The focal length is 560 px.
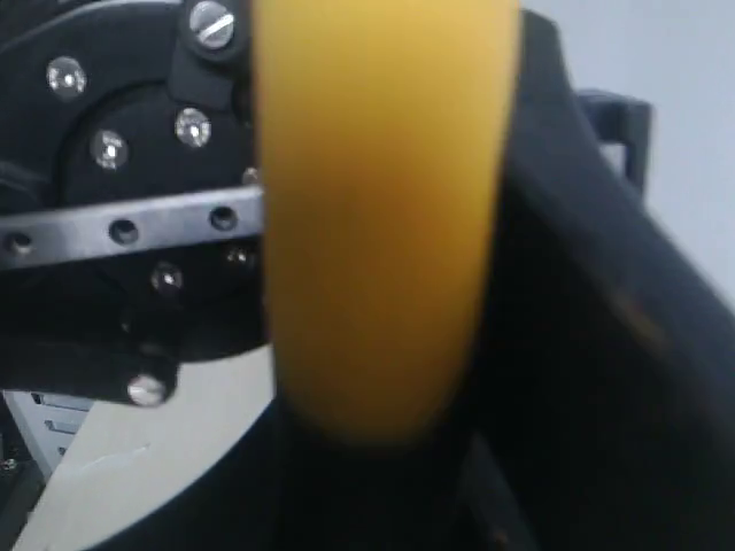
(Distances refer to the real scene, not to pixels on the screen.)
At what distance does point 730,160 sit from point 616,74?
16.3 centimetres

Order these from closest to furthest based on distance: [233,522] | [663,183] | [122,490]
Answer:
[233,522] < [122,490] < [663,183]

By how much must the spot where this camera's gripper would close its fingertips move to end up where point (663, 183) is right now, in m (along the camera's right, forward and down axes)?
(0.349, 0.550, -0.117)

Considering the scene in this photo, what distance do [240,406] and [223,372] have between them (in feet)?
0.250

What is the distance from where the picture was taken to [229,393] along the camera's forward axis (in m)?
0.597

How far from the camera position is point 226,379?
62.4cm

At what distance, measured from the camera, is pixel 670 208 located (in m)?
0.672

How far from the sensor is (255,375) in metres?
0.623

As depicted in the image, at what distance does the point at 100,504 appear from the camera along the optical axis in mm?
464

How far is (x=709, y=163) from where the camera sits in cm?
61.8

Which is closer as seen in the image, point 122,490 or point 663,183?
point 122,490

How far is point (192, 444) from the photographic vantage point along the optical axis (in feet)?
1.722

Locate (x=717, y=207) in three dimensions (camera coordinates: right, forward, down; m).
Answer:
(0.383, 0.624, -0.053)

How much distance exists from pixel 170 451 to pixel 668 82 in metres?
0.638

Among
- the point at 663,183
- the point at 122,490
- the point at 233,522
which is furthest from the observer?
the point at 663,183

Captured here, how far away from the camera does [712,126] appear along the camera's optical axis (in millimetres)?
602

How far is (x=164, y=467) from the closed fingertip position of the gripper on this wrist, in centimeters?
44.5

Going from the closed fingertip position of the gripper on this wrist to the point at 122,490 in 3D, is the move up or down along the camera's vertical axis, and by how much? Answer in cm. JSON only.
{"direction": "down", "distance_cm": 16.5}

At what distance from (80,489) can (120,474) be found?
1.23 inches

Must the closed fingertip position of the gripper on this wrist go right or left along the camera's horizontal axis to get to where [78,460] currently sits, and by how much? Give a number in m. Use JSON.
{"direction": "left", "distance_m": 0.261}

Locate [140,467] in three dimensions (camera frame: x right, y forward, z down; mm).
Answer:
(-198, 502, 187)

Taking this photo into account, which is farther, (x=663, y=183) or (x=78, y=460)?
(x=663, y=183)

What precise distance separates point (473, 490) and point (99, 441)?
0.563 metres

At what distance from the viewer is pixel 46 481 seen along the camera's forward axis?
0.500m

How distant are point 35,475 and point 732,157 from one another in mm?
722

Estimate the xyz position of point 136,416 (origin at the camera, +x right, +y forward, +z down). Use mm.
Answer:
(-233, 577, 163)
